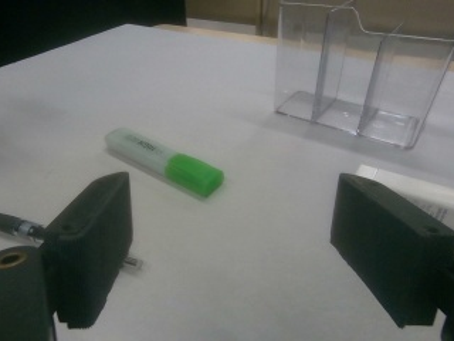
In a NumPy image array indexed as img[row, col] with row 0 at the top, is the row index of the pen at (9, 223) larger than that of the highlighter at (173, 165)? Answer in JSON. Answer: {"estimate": "yes"}
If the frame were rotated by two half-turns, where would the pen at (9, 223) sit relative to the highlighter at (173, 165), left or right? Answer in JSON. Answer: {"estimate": "left"}
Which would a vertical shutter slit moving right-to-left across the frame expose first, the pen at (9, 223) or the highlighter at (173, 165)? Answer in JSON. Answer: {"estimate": "the highlighter"}
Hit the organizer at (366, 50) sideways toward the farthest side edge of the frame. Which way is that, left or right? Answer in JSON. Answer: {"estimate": "left"}
